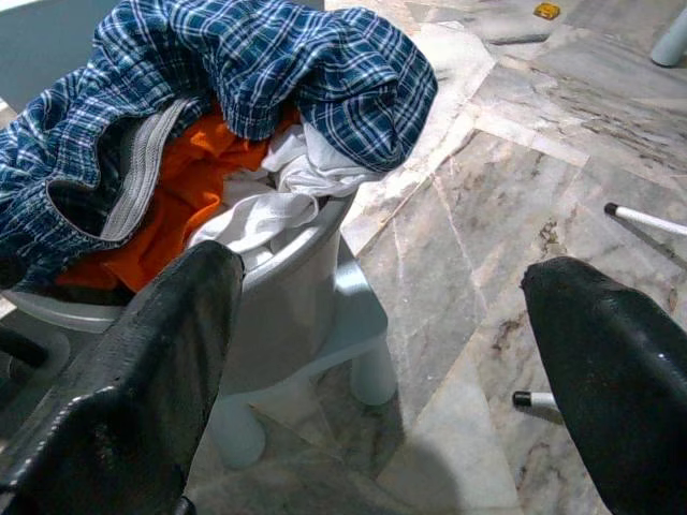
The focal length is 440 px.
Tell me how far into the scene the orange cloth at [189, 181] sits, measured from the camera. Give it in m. ~0.330 m.
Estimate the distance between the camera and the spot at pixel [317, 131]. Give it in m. ~0.326 m.
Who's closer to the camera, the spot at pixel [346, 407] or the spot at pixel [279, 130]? The spot at pixel [279, 130].
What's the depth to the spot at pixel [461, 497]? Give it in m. ~0.746 m.
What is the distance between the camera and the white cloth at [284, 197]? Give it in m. ~0.328 m.
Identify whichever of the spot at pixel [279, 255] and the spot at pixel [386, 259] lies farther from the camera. The spot at pixel [386, 259].
